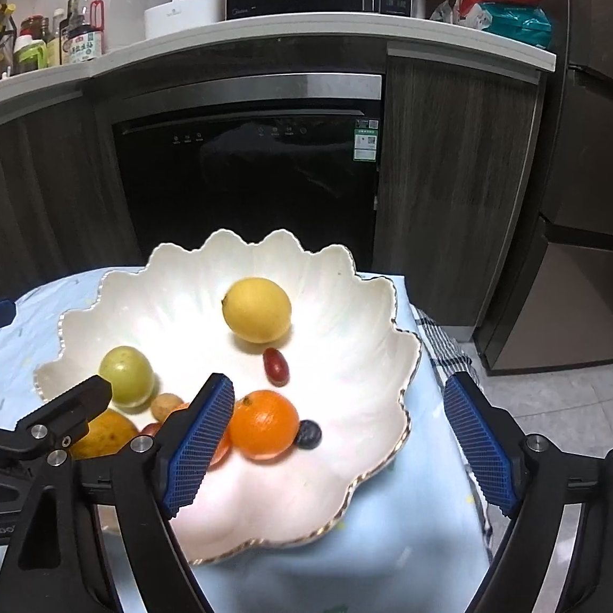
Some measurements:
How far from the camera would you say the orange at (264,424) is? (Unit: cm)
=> Approximately 18.1 centimeters
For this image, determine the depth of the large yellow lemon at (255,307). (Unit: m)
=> Approximately 0.245 meters
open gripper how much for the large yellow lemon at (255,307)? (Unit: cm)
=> Approximately 5.6 centimeters
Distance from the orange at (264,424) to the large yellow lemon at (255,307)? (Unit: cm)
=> Approximately 9.5 centimeters
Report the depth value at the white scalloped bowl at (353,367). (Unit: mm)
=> Approximately 243 millimeters
